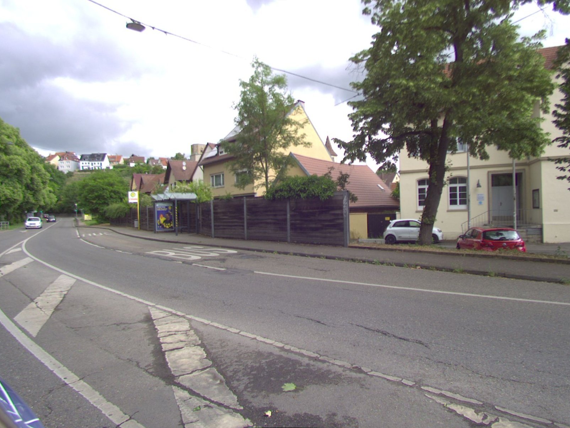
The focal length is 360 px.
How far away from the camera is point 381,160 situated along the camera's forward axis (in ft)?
48.3

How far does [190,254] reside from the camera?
14.1 meters

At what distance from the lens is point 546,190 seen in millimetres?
19597

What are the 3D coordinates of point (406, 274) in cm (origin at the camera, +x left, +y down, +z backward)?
(-287, 139, -841)

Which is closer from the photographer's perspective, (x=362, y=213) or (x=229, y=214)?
(x=229, y=214)

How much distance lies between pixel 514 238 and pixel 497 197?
11634mm

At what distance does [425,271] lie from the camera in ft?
28.4

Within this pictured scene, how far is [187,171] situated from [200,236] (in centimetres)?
3834

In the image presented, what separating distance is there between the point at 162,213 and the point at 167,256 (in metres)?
13.3

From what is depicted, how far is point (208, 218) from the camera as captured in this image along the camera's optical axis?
20.5 meters

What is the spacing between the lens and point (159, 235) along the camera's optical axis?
24.9 metres

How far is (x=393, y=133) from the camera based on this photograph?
15.5 metres

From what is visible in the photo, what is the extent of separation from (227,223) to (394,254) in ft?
33.1

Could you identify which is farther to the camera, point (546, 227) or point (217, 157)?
point (217, 157)

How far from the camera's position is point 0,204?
1865 inches

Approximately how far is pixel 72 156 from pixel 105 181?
15048mm

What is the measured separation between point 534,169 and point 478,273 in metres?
17.1

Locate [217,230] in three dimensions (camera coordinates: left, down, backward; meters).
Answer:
(3.73, 0.89, -19.53)

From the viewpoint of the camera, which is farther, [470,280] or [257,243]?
[257,243]

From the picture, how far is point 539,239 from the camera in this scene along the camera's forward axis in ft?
65.0

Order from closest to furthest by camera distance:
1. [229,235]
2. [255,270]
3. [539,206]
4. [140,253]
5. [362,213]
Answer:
1. [255,270]
2. [140,253]
3. [229,235]
4. [539,206]
5. [362,213]

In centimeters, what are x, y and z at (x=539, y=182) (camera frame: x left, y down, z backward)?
(-1450, -172, -2024)

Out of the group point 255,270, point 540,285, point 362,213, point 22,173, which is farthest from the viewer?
point 22,173
